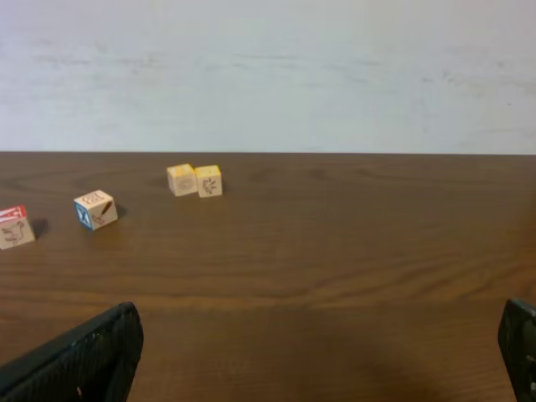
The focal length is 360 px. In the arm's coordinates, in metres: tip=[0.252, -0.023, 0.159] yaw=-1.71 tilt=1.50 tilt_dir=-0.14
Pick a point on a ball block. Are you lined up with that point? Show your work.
Ball block: pixel (208, 173)
Where the gripper would land if it went straight down: below the image
Error right in the image ≈ -0.134 m
Error up in the image ≈ 0.356 m
Image right, in the arm's axes = (cos(yaw), sin(yaw)) = (cos(-1.71), sin(-1.71)) = (-0.139, -0.990)
Image up, in the arm's axes = (-sin(yaw), cos(yaw)) = (0.990, -0.139)
Move = error right × image right + error up × image up = -0.134 × (-0.139, -0.990) + 0.356 × (0.990, -0.139) = (0.371, 0.083) m
Target = tip + move = (0.252, -0.023) + (0.371, 0.083) = (0.623, 0.060) m
Length of the move = √(0.371² + 0.083²) = 0.380 m
Lined up (within 0.02 m)? 0.380 ≥ 0.02, so no
